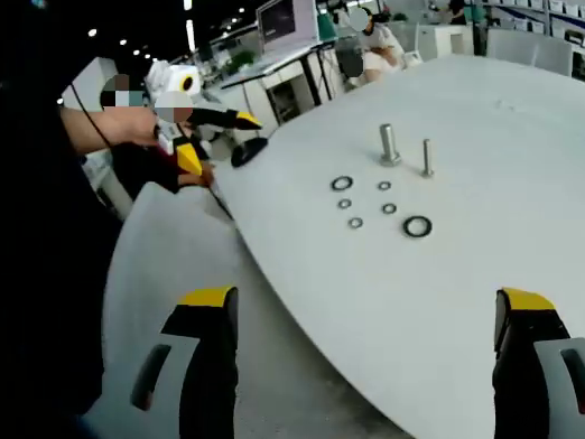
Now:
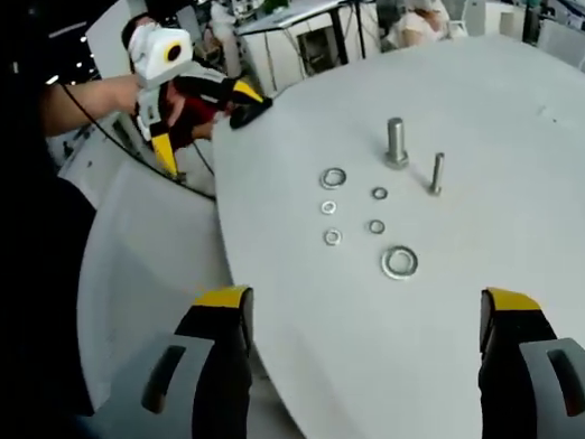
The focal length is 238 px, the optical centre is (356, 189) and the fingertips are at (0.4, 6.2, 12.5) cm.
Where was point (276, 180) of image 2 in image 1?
[290, 195]
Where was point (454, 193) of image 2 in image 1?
[445, 173]
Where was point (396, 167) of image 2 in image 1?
[392, 165]
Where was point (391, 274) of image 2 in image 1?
[411, 236]
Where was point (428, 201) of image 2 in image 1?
[425, 182]
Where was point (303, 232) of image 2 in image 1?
[327, 226]
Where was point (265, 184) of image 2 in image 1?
[280, 200]
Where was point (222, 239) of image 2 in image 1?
[247, 247]
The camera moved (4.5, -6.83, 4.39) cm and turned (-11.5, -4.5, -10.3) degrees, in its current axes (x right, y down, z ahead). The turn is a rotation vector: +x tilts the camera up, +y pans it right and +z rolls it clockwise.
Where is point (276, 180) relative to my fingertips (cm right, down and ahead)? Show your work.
Match in image 1: (290, 195)
Lens distortion: small
Corrected for the turn = (290, 195) rotated by (11.5, 4.5, 10.3) degrees = (313, 137)
Shift in y = 137 - 180 = -43 px
Pixels from centre = 137 - 189 = -52 px
Depth = (focal length × move down - pixels from centre × move ahead) / shift = (238 × (-6.83) - (-52) × 4.39) / (-43) = (-1625.54 - (-228.28)) / (-43) = -1397.26 / (-43) = 32.5 cm
Right of the camera ≈ -11.4 cm
Down from the camera ≈ -1.2 cm
Offset = (right, down, depth) - fingertips = (-11.4, -1.2, 32.5) - (0.4, 6.2, 12.5) = (-11.8, -7.4, 20.0) cm
If I closed now, would that point be between the fingertips? no
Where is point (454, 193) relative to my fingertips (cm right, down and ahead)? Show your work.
Match in image 1: (445, 173)
Lens distortion: small
Corrected for the turn = (445, 173) rotated by (11.5, 4.5, 10.3) degrees = (476, 142)
Shift in y = 142 - 193 = -51 px
Pixels from centre = 142 - 189 = -47 px
Depth = (focal length × move down - pixels from centre × move ahead) / shift = (238 × (-6.83) - (-47) × 4.39) / (-51) = (-1625.54 - (-206.33)) / (-51) = -1419.21 / (-51) = 27.8 cm
Right of the camera ≈ 12.2 cm
Down from the camera ≈ 0.5 cm
Offset = (right, down, depth) - fingertips = (12.2, 0.5, 27.8) - (0.4, 6.2, 12.5) = (11.8, -5.7, 15.3) cm
If I closed now, would that point be between the fingertips? no
